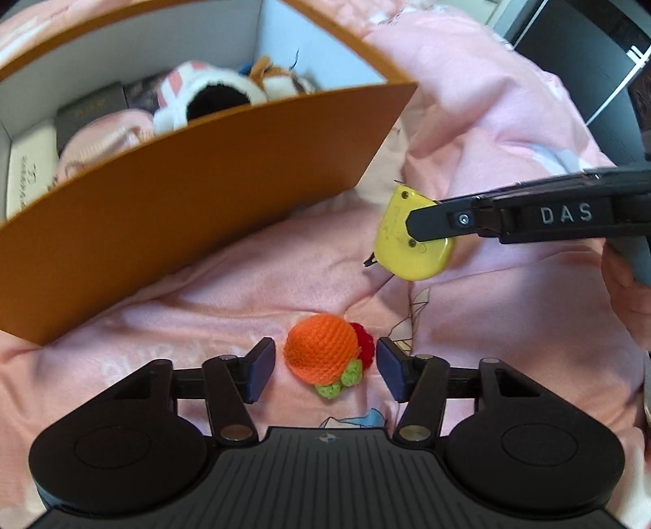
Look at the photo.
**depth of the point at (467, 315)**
I'd estimate 17.5 centimetres.

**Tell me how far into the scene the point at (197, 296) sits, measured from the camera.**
16.6 centimetres.

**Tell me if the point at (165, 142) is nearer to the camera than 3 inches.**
No

